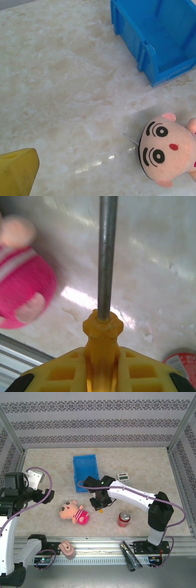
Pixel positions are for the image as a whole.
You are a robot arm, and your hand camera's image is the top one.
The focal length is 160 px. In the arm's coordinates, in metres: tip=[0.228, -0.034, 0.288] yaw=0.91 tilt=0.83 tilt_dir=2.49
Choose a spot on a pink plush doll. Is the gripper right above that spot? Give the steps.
Pink plush doll: at (172, 150)
Spot straight below the gripper: (118, 161)
Error right in the picture: about 0.090 m
Error up in the picture: about 0.016 m
Picture right, in the arm's axes = (cos(yaw), sin(yaw)) = (cos(0.91), sin(0.91)) = (0.614, 0.790)
Picture up, in the arm's axes = (-sin(yaw), cos(yaw)) = (-0.790, 0.614)
Move = error right * picture right + error up * picture up = 0.090 * (0.614, 0.790) + 0.016 * (-0.790, 0.614) = (0.043, 0.081) m
Goal = tip + move = (0.228, -0.034) + (0.043, 0.081) = (0.271, 0.047) m
Distance to move = sqrt(0.043^2 + 0.081^2) = 0.092 m
Lined up (within 0.02 m)? 0.092 >= 0.02, so no
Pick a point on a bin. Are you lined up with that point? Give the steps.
Bin: at (151, 67)
Spot straight below the gripper: (118, 161)
Error right in the picture: about 0.069 m
Error up in the picture: about 0.183 m
Picture right, in the arm's axes = (cos(yaw), sin(yaw)) = (cos(0.91), sin(0.91)) = (0.614, 0.790)
Picture up, in the arm's axes = (-sin(yaw), cos(yaw)) = (-0.790, 0.614)
Move = error right * picture right + error up * picture up = 0.069 * (0.614, 0.790) + 0.183 * (-0.790, 0.614) = (-0.102, 0.167) m
Goal = tip + move = (0.228, -0.034) + (-0.102, 0.167) = (0.126, 0.133) m
Distance to move = sqrt((-0.102)^2 + 0.167^2) = 0.196 m
Lined up (within 0.02 m)? 0.196 >= 0.02, so no
